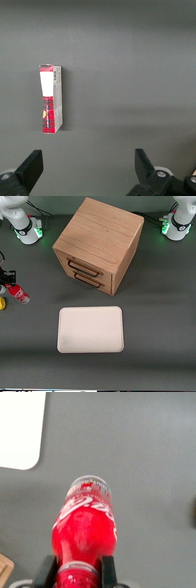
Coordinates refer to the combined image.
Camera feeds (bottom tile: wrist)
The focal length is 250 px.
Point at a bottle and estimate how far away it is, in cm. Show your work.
Position in the image: (85, 528)
Endpoints: (53, 551), (112, 553)
Size in the image = sqrt((112 - 53)^2 + (553 - 551)^2) = 59 px
Actual size: about 4.0 cm
Depth = focal length * actual size / size in the image = 250 * 4.0 / 59 = 16.9 cm
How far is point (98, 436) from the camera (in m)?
0.524
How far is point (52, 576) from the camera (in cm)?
13.6
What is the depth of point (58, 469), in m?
0.535
